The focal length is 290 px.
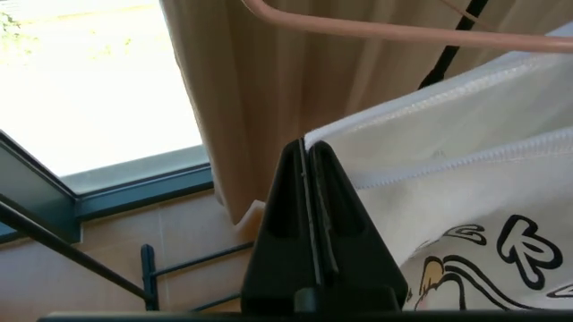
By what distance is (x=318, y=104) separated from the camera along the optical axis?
87.2cm

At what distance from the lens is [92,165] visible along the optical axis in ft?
4.025

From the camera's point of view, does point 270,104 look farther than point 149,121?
No

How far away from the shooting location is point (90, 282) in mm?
1075

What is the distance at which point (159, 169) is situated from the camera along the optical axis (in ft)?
4.253

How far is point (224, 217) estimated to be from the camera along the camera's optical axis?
1250 millimetres

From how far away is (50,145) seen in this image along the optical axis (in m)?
1.083

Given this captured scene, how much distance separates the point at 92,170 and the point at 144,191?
0.240m

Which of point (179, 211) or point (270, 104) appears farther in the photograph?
point (179, 211)

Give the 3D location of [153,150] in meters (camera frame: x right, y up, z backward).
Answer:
(-0.569, 0.052, -1.274)

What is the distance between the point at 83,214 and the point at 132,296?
43.2 centimetres

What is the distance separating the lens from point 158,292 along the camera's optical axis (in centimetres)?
106.1

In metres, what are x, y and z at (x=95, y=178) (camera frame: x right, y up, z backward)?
(-0.813, -0.068, -1.253)

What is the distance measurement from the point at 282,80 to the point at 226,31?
175 millimetres

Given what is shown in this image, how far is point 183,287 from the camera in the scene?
3.518 feet

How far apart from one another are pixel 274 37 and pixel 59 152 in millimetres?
1007

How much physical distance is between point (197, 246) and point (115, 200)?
0.414 meters

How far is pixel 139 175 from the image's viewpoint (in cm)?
127.9

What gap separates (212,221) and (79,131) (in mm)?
605

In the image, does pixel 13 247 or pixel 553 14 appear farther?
pixel 13 247

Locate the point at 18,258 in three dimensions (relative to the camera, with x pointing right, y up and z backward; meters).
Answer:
(-1.023, -0.368, -1.121)
